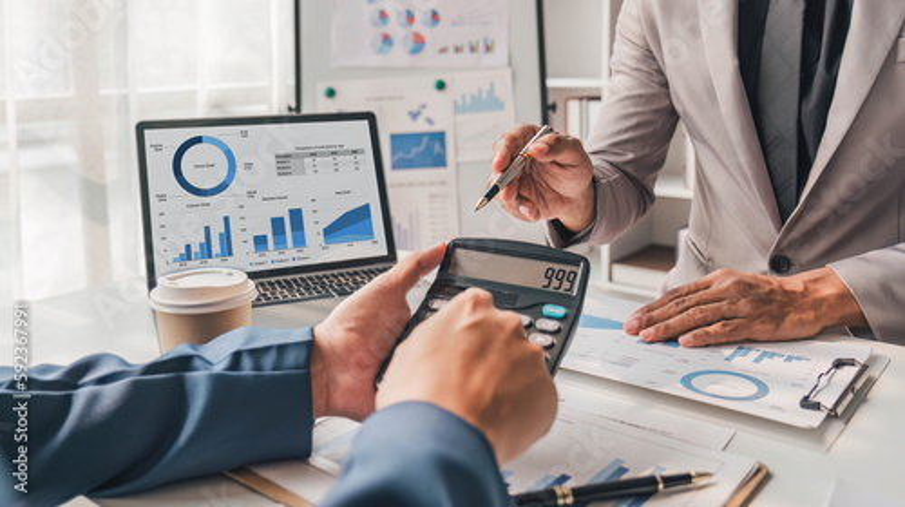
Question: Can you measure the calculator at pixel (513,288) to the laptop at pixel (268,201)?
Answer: 16.1 inches or so.

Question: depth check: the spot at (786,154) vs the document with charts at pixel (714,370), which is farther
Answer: The spot at (786,154) is deeper.

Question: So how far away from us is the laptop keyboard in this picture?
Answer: About 52.1 inches.

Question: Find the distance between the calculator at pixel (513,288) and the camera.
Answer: 41.1 inches.

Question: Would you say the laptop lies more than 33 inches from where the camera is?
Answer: yes

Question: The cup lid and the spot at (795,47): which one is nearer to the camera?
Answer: The cup lid.

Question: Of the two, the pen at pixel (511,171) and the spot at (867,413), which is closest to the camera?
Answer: The spot at (867,413) is closer.

